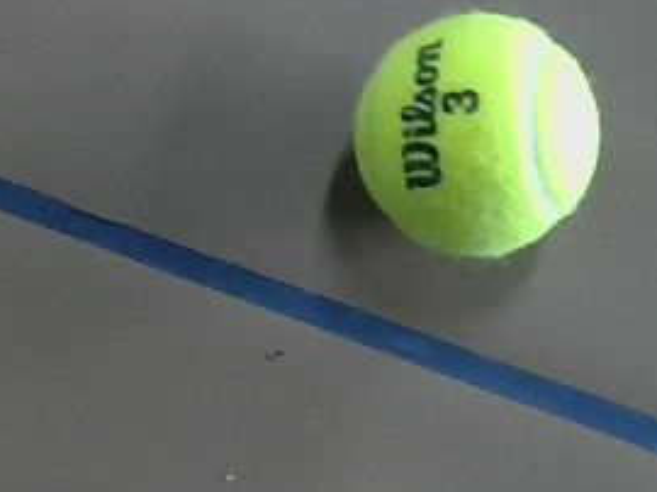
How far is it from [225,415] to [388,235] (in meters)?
0.077

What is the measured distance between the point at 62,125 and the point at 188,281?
0.217 ft

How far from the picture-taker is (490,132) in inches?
11.61

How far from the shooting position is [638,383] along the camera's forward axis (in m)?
0.358

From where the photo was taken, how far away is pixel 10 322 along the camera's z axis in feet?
1.170

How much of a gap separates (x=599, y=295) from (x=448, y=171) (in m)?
0.087

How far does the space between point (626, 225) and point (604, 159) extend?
0.071 ft

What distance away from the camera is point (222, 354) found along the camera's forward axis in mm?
357

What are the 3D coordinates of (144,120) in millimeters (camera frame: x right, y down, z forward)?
(-60, -41, 363)

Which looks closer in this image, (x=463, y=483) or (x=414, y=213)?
(x=414, y=213)

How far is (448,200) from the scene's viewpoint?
11.94 inches

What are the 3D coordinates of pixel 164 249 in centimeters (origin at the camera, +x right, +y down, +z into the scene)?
(-5.3, 0.1, 35.9)

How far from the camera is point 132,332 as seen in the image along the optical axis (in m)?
0.357

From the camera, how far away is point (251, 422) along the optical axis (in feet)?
1.165

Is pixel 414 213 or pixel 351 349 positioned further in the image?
pixel 351 349

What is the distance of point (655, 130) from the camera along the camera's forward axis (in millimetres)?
364

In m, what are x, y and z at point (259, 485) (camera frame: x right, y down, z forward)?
(-0.022, 0.075, 0.353)

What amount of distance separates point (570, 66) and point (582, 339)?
0.302 feet

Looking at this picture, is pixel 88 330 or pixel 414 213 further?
pixel 88 330

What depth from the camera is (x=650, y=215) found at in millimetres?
362

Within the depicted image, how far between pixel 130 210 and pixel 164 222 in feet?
0.039
